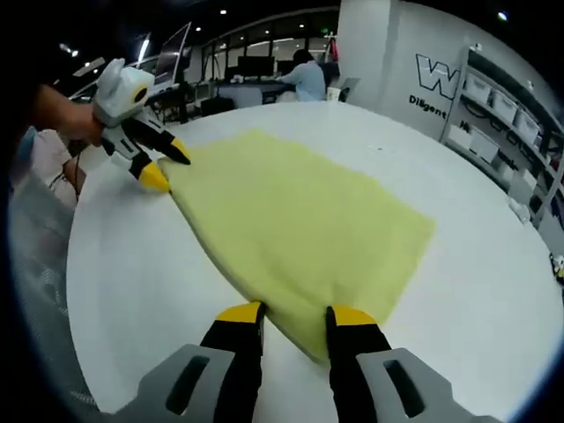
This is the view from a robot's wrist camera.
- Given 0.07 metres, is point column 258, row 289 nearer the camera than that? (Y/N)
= N
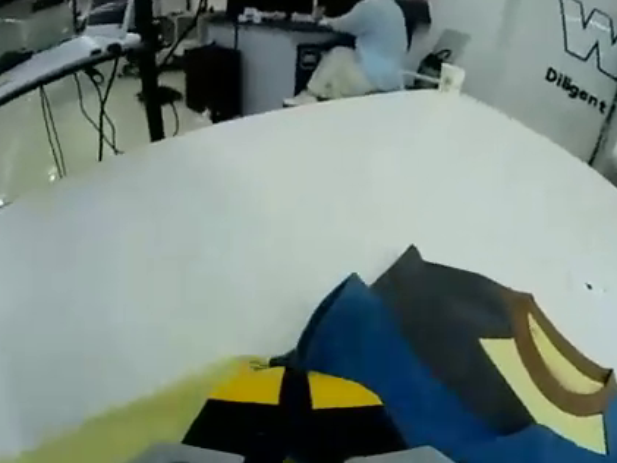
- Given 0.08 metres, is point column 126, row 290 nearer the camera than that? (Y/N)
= N
